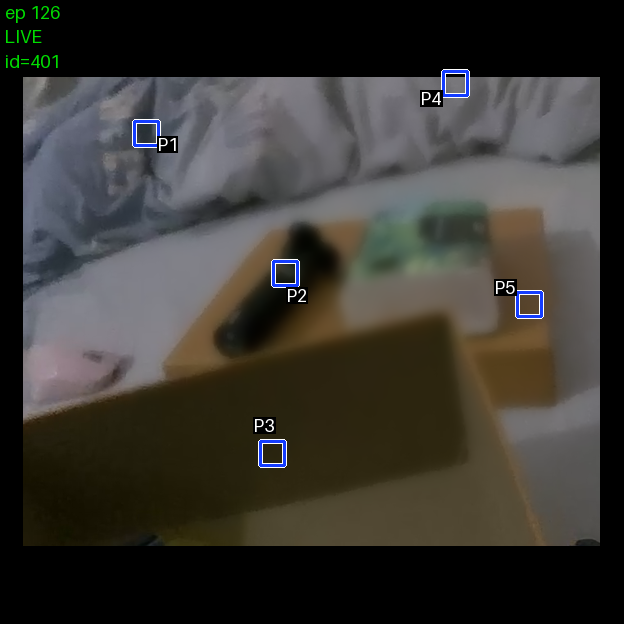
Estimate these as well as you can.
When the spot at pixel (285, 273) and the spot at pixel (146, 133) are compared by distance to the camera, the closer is the spot at pixel (285, 273).
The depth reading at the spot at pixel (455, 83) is 85.3cm.
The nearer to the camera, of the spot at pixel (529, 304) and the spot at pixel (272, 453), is the spot at pixel (272, 453).
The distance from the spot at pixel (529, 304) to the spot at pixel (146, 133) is 79.7cm.
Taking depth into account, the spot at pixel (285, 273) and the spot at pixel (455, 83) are 53.6cm apart.
